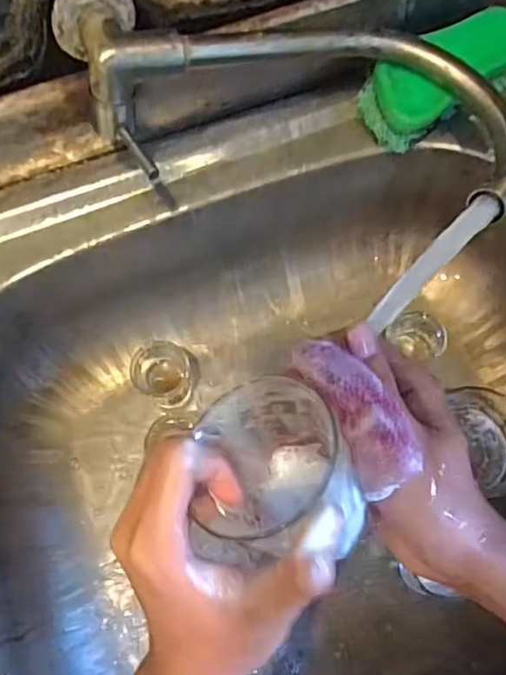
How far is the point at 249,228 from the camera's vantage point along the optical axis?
17.68 inches

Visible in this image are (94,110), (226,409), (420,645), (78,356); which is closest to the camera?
(226,409)

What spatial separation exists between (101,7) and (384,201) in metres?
0.257

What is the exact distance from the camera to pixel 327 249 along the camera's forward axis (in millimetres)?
505

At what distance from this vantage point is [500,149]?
34.8cm

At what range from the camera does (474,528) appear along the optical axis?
256mm

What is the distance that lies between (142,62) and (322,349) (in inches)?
7.54

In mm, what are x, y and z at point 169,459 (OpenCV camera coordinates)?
(-36, 52, 234)

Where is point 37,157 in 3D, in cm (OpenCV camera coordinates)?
(-14.8, -12.2, 38.9)

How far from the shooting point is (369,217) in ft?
1.618

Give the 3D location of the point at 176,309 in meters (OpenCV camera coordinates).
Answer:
(-0.067, -0.023, 0.486)

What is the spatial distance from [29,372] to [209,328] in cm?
15.5

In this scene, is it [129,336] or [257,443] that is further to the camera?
[129,336]

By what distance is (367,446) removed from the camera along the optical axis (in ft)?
0.765

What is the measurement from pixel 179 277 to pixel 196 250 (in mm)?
32

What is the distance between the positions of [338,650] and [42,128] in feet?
1.373

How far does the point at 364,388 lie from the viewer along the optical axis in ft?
0.775

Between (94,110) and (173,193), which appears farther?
(173,193)

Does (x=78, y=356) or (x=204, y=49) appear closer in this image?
(x=204, y=49)

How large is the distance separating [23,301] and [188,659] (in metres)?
0.277

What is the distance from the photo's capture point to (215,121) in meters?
0.418

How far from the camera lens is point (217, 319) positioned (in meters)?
0.498

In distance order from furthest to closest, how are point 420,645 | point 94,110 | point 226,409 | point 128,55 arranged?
point 420,645 → point 94,110 → point 128,55 → point 226,409
